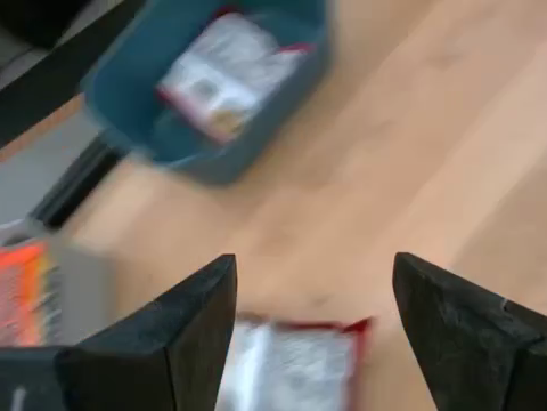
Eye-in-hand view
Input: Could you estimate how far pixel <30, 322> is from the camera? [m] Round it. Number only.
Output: 0.25
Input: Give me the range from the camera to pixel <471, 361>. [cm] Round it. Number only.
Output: 7
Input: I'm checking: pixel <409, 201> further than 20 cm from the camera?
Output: yes
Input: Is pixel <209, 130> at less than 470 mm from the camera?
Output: yes
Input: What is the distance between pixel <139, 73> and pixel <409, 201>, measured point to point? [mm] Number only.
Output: 256
